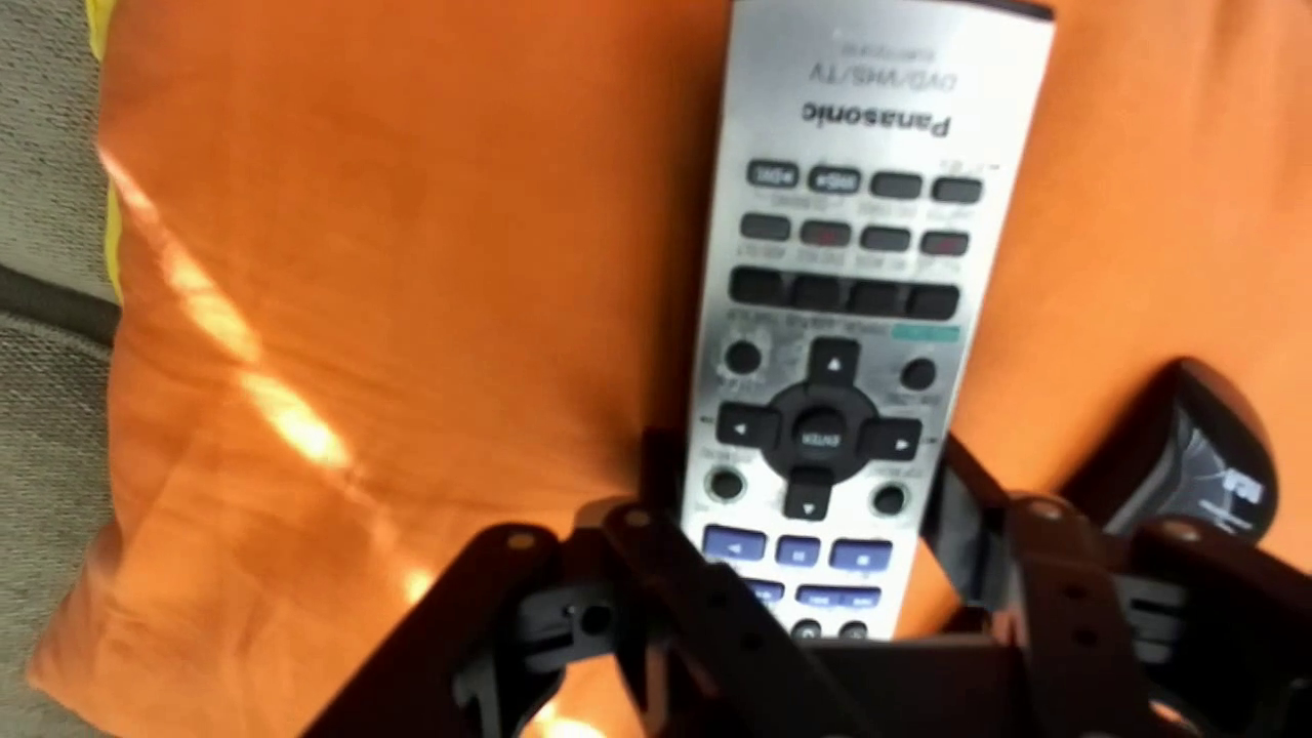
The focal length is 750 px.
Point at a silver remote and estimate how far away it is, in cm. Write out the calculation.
Position in the image: (847, 318)
Edge pixels: (701, 294), (976, 327)
Span in pixels = √((976 - 701)² + (327 - 294)²) = 277 px
True span ≈ 4.8 cm
Depth = focal length × true span / span in pixels = 750 × 4.8 / 277 = 13.0 cm
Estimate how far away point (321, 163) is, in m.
0.144
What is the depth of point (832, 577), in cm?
15.1
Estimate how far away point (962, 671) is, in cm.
9.1
